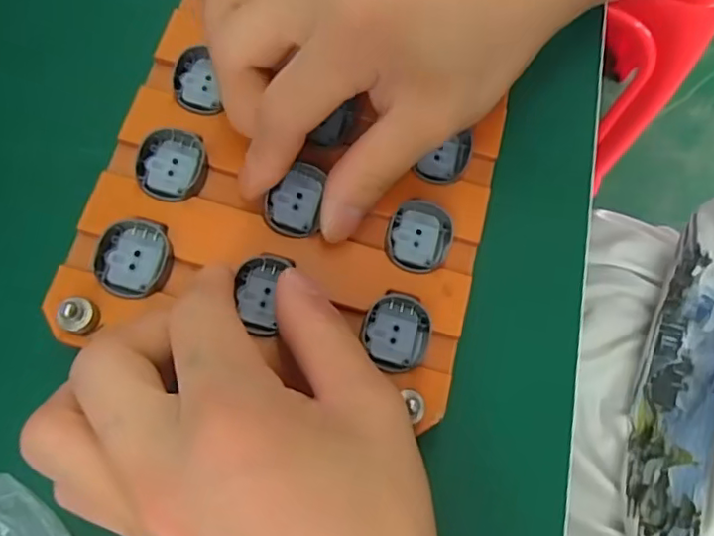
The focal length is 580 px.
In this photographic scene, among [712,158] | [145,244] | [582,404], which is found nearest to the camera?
[145,244]

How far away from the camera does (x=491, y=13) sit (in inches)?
7.76

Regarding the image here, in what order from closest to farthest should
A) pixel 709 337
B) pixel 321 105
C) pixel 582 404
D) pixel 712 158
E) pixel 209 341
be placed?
pixel 209 341 → pixel 321 105 → pixel 709 337 → pixel 582 404 → pixel 712 158

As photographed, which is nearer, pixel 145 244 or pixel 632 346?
pixel 145 244

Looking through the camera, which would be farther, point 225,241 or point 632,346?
point 632,346

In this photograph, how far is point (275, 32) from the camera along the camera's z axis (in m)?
0.196

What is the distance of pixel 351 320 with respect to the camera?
0.226 metres

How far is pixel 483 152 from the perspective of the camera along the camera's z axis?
25.2 cm

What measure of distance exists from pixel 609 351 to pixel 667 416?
0.164ft

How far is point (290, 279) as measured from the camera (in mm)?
196

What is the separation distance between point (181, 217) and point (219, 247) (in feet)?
0.062

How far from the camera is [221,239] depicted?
22.6 cm

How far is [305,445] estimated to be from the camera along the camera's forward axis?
145 mm

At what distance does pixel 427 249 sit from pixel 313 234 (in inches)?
1.82

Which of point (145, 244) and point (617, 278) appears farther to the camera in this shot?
point (617, 278)

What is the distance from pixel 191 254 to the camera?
0.223m

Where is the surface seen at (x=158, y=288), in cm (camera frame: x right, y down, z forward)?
(-7.4, 0.8, 21.7)

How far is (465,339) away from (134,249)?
131 mm

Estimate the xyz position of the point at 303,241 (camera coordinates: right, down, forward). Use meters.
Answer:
(-0.021, -0.010, 0.230)

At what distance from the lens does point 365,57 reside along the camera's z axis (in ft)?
0.605

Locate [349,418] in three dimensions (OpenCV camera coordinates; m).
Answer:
(-0.002, 0.040, 0.156)

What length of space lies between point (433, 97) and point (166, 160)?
0.355 feet

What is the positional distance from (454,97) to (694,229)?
0.195 m
